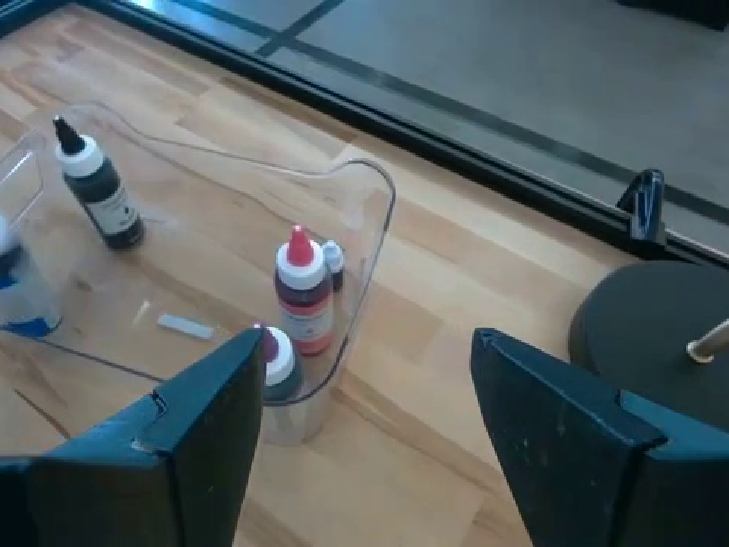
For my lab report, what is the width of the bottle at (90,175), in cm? Around 3.4 centimetres across.
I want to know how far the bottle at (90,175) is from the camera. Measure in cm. Somewhere near 34.7 centimetres.
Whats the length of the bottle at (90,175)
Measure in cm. It's 11.2 centimetres long.
